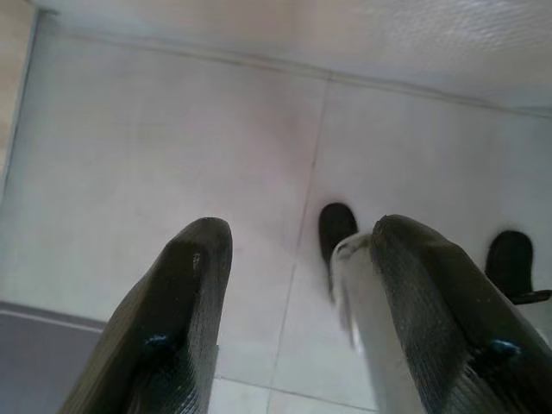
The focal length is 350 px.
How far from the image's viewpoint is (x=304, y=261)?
25.24 inches

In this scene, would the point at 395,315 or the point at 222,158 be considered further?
the point at 222,158

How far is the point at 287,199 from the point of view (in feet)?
2.095

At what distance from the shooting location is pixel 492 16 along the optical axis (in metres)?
0.404

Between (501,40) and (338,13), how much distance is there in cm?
21.4

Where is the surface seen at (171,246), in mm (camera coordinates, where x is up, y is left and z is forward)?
(-9, 24, 77)

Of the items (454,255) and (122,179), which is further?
(122,179)

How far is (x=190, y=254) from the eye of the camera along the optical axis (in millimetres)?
72

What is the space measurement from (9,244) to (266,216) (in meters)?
0.514

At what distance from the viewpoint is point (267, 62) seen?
2.065ft

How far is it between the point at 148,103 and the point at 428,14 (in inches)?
19.31

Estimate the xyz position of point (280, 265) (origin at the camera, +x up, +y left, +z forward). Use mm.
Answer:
(-109, -1, 644)

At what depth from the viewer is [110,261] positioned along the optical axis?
669 millimetres

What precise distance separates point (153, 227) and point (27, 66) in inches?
15.24

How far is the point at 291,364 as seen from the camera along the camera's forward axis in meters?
0.655

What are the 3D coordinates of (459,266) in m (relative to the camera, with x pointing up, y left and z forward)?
(-0.012, -0.036, 0.069)

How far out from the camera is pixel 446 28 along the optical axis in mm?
439

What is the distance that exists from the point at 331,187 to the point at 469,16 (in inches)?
12.67

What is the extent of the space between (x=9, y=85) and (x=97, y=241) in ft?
1.061

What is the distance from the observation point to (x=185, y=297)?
6.2 cm
